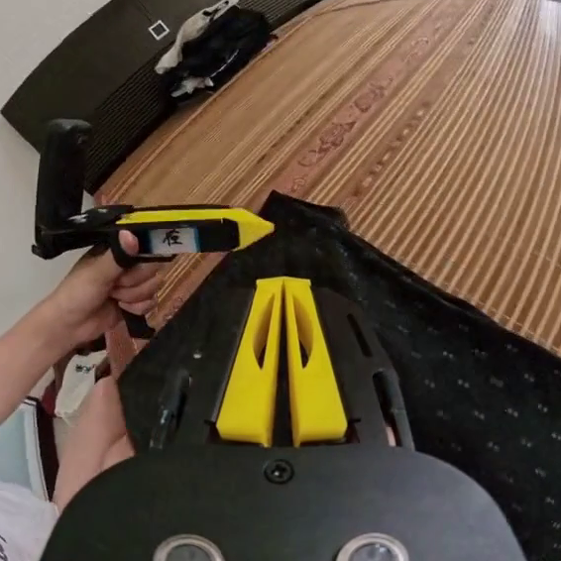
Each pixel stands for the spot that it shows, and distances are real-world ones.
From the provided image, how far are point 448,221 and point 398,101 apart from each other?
0.749 ft

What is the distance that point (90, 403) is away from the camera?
1.252 ft

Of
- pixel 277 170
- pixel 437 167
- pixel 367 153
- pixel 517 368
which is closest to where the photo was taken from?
pixel 517 368

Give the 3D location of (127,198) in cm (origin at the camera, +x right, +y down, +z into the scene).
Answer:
(-43.0, -21.9, 68.7)

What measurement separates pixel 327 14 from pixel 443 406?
1.167 m

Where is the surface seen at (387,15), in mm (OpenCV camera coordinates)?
(288, -684, 486)

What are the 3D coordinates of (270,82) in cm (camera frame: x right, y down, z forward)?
(-2.6, -49.5, 59.0)

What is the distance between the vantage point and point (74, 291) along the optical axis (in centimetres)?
20.1

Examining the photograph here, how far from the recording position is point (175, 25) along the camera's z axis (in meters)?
0.889

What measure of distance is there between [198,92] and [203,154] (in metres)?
0.542

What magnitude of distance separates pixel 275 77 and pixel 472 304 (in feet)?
2.261

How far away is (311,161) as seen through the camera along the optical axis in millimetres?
369

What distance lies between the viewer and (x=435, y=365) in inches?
6.98

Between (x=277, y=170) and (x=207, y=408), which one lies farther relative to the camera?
(x=277, y=170)

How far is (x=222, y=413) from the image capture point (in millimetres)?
65

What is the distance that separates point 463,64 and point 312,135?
0.278 metres

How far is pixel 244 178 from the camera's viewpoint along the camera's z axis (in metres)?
0.433

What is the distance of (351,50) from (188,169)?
462mm

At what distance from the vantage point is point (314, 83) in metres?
0.475

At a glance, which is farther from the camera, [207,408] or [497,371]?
[497,371]

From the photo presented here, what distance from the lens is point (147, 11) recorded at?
0.786 m

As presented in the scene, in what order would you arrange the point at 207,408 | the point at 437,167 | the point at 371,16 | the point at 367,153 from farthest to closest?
the point at 371,16 → the point at 367,153 → the point at 437,167 → the point at 207,408

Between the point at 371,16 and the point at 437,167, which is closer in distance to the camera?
the point at 437,167
